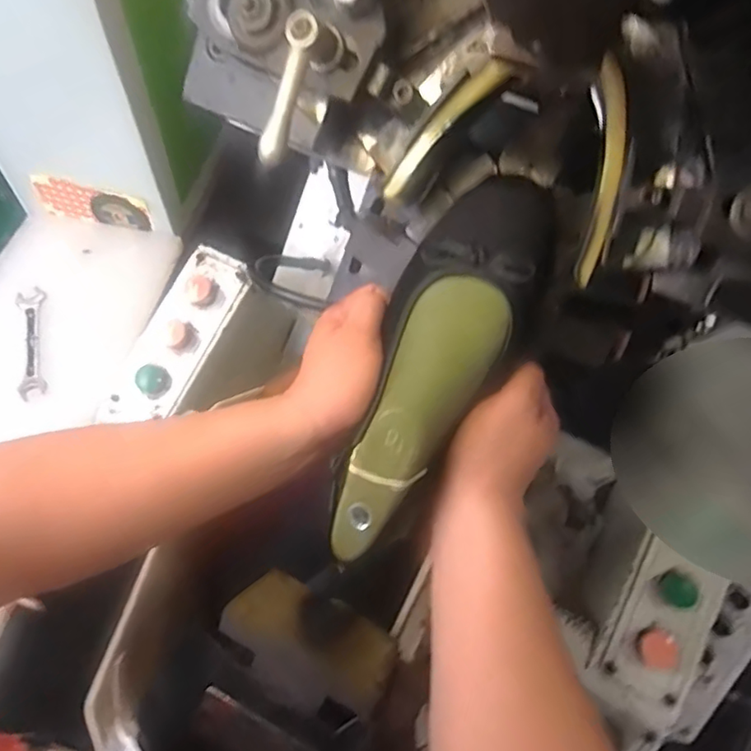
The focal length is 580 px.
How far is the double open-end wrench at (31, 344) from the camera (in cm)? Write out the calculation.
Opposite edges: (31, 290), (31, 393)
True size across the view ≈ 13.6 cm
Size in the image = 393 - 290 = 103 px
Distance = focal length · true size / size in the image = 580 · 13.6 / 103 = 76.6 cm
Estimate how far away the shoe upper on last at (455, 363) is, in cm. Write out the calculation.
Opposite edges: (543, 186), (331, 553)
True size across the view ≈ 27.4 cm
Size in the image = √((543 - 331)² + (553 - 186)²) = 424 px
Distance = focal length · true size / size in the image = 580 · 27.4 / 424 = 37.5 cm
